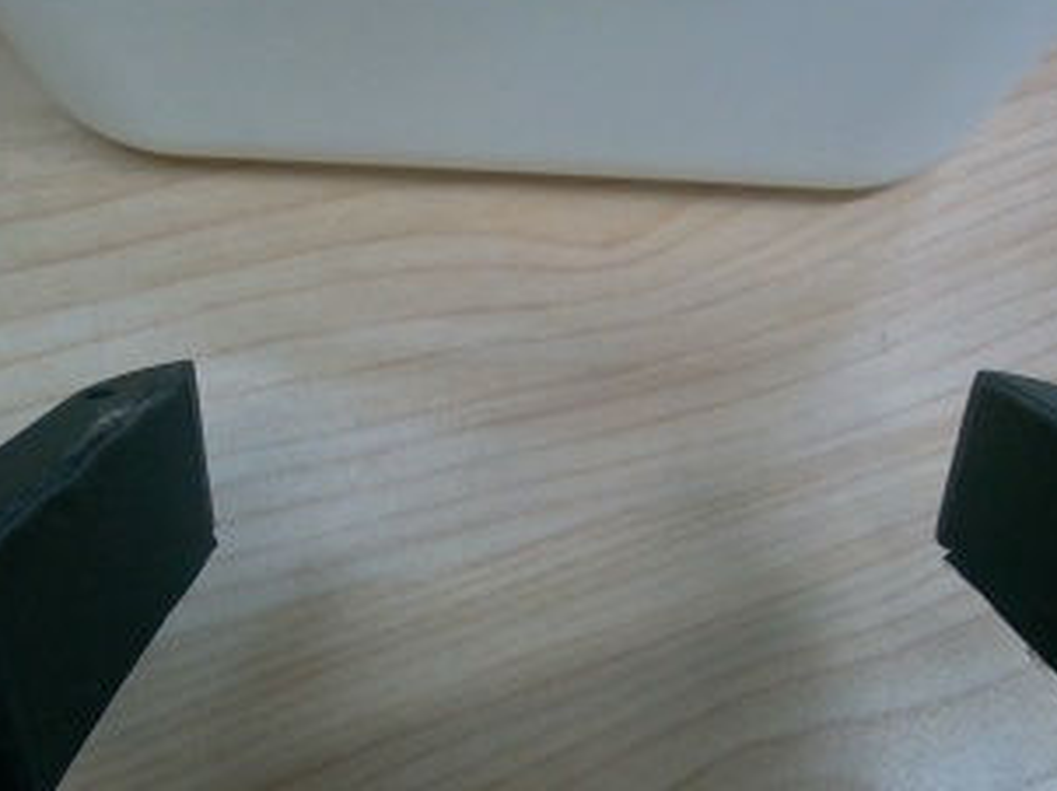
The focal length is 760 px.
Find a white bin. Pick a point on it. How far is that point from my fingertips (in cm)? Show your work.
Where the fingertips would meet: at (568, 422), depth ≈ 11.4 cm
White bin: at (806, 68), depth ≈ 11.4 cm
Forward = object depth - fingertip depth = 11.4 - 11.4 = 0.0 cm
Right of the fingertips ≈ 3.6 cm
Down from the fingertips ≈ -5.3 cm
Total distance = √(forward² + right² + down²) = √(0.0² + 3.6² + (-5.3)²) = 6.4 cm
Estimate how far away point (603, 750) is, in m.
0.103
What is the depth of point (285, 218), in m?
0.141
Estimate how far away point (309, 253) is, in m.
0.138
